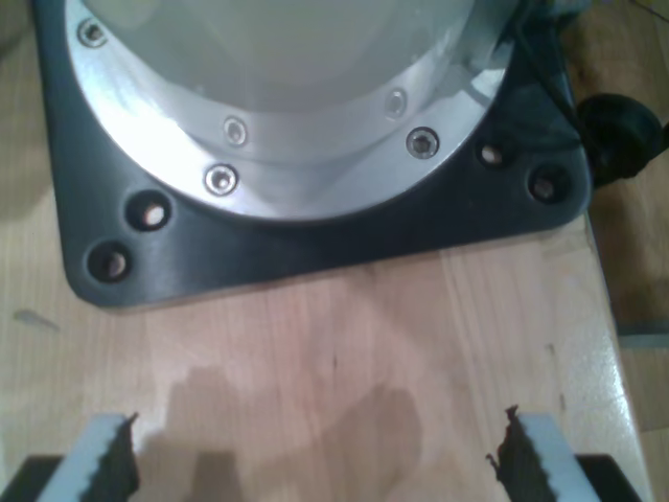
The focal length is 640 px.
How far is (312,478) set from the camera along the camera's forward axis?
172mm

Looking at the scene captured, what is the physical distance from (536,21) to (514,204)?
0.156 ft

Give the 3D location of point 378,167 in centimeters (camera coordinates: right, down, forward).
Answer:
(1.1, -2.3, 16.8)

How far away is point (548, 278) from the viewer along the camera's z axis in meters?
0.180

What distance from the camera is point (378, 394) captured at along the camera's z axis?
0.576ft

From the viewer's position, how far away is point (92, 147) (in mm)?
178

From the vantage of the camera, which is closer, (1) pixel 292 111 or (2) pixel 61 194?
(1) pixel 292 111

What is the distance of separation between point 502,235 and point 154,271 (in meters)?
0.096

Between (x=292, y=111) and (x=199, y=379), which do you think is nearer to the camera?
(x=292, y=111)

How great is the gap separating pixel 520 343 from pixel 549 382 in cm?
1.3

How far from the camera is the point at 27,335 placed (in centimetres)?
17.7

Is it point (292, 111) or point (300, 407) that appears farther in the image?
point (300, 407)

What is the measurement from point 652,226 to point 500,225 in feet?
2.688

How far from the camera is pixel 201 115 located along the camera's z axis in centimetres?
16.0

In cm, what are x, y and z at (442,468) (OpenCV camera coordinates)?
(2.9, 5.7, 17.3)

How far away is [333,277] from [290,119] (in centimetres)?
4.9

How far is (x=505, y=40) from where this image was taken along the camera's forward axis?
16.6cm

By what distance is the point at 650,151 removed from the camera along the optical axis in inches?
6.90

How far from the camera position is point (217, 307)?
0.586ft

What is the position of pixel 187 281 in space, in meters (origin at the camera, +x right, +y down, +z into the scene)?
(-0.040, 0.007, 0.175)
